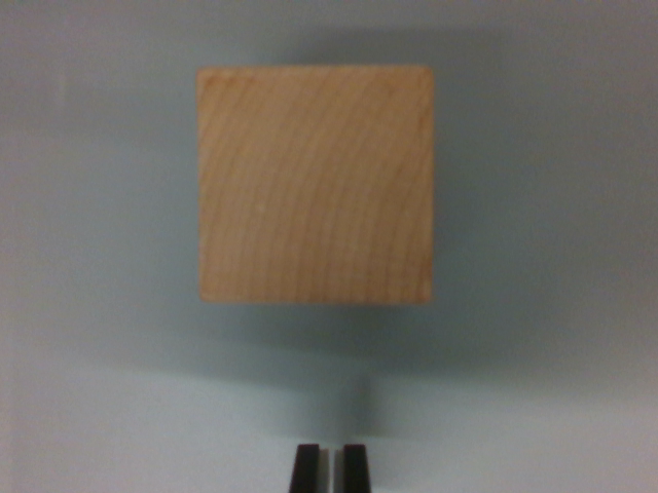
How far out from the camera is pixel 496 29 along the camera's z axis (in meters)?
0.154

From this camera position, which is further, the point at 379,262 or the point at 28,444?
the point at 28,444

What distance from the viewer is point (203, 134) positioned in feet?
0.382

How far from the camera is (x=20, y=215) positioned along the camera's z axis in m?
0.159

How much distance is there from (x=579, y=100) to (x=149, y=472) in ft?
0.467

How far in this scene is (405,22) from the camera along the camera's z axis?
0.154m

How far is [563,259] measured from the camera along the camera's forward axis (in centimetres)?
15.7

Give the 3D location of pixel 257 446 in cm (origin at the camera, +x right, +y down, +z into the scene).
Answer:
(-1.9, 4.9, 16.1)

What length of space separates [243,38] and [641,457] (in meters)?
0.144

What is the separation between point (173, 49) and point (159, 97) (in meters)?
0.012

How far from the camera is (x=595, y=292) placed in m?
0.157

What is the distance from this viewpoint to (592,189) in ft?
0.512

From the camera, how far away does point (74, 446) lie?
0.162m

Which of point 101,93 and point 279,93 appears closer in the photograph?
point 279,93

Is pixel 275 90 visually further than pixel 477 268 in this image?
No

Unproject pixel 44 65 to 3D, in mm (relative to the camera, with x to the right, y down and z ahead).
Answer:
(-71, -47, 157)

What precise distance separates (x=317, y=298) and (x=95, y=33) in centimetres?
9.3

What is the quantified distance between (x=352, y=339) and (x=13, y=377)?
0.285ft

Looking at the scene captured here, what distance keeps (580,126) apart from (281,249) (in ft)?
0.281

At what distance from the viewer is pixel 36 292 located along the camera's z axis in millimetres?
160

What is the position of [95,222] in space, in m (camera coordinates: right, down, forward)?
(-0.060, -0.008, 0.159)
